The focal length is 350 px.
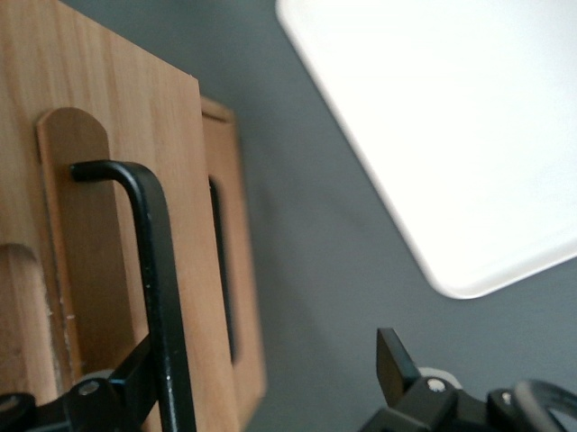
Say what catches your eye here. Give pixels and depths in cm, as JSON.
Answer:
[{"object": "handle", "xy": [158, 270], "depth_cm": 12.0}]

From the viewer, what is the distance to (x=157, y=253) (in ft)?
0.397

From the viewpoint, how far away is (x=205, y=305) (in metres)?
0.209

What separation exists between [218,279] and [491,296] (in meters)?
0.282

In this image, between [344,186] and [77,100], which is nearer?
[77,100]

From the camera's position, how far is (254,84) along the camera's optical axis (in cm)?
39.7

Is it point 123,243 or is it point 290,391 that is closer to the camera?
point 123,243

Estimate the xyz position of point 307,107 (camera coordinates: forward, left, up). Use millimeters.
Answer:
(383, -17, 121)

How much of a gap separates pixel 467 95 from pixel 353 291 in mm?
233

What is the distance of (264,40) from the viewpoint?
0.387 metres

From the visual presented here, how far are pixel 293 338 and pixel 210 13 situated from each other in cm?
39.6

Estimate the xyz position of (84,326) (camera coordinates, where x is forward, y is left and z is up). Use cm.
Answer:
(13.1, 7.9, -4.2)

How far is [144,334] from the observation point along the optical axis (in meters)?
0.161

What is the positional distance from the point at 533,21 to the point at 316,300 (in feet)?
1.145

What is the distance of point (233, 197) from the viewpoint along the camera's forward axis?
0.395 m

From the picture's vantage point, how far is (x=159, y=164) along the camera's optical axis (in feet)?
0.607

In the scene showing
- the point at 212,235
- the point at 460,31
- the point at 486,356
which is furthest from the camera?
the point at 486,356

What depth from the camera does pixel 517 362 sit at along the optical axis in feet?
1.146
